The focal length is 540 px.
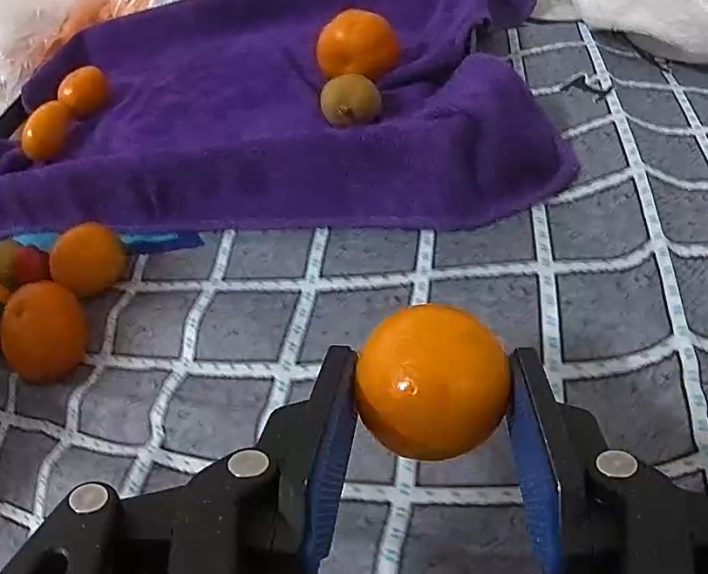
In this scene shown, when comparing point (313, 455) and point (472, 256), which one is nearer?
point (313, 455)

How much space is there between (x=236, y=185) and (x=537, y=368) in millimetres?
150

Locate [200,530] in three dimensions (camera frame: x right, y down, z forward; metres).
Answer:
(-0.023, 0.035, 0.069)

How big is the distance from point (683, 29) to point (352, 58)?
17.2 centimetres

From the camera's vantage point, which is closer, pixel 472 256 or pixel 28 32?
pixel 472 256

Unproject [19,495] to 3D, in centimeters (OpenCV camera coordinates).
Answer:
(-12.8, 8.1, 16.4)

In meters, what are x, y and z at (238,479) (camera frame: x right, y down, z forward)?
(-0.019, 0.031, 0.080)

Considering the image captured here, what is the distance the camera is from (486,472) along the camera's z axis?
139 millimetres

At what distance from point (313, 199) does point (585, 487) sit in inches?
6.24

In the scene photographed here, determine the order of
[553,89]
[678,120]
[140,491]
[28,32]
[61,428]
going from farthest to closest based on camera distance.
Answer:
1. [28,32]
2. [553,89]
3. [678,120]
4. [61,428]
5. [140,491]

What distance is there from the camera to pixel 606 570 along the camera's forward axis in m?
0.065

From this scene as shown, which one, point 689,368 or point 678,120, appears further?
point 678,120

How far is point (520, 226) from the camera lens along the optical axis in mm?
192

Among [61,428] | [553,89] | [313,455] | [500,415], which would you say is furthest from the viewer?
[553,89]

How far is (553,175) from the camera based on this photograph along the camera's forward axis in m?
0.199

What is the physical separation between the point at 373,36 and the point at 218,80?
0.389 ft

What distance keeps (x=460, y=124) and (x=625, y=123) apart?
8.0 centimetres

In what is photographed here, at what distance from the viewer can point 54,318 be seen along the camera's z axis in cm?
18.8

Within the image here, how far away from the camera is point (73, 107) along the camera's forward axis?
12.54 inches

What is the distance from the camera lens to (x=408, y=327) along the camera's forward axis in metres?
0.112

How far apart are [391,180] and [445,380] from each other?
0.357 ft

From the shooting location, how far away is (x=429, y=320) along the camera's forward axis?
112 mm

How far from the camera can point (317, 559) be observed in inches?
2.94
